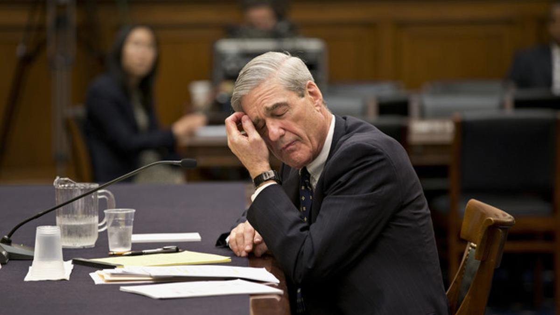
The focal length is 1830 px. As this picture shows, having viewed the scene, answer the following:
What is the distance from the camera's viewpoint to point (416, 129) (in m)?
10.4

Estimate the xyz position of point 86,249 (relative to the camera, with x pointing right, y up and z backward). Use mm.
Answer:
(-472, -225, -4461)

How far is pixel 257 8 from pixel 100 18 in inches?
126

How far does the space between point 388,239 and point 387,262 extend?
66 mm

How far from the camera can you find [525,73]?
14180mm

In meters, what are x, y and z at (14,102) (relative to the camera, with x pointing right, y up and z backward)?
(-2.31, 0.47, -15.90)

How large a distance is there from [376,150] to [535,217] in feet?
16.5

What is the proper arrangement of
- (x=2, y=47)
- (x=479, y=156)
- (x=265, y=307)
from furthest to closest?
(x=2, y=47) > (x=479, y=156) > (x=265, y=307)

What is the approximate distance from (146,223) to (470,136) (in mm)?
3741

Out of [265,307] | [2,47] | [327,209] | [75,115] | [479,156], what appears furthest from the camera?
[2,47]

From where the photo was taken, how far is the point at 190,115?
1138 centimetres

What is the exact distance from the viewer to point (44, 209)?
5.64m

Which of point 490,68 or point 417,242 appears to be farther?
point 490,68

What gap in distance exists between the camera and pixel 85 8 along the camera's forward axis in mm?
15906

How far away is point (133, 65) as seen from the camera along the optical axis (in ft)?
33.5

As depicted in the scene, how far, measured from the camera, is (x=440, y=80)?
642 inches

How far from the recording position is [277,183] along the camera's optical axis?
4309 millimetres

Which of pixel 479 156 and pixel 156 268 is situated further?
pixel 479 156

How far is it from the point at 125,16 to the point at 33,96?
1.09 meters

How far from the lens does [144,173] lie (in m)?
10.3

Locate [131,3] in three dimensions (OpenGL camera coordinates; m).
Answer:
(-1.32, 1.37, -16.25)

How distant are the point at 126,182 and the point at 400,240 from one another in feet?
18.1

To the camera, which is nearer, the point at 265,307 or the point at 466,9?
the point at 265,307
